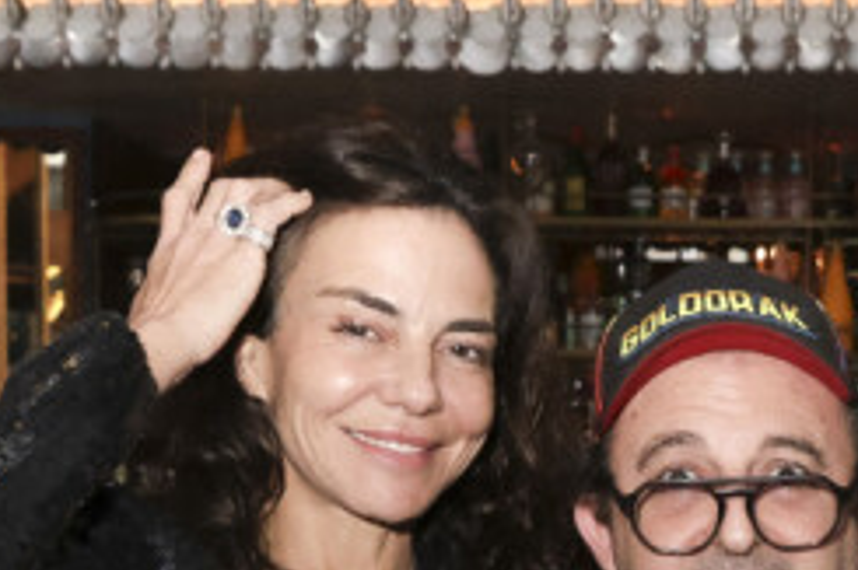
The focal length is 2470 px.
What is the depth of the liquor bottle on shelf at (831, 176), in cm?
769.5
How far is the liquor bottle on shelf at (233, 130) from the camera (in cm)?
748.8
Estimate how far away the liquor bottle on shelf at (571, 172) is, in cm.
757.8
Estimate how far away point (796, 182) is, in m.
7.469
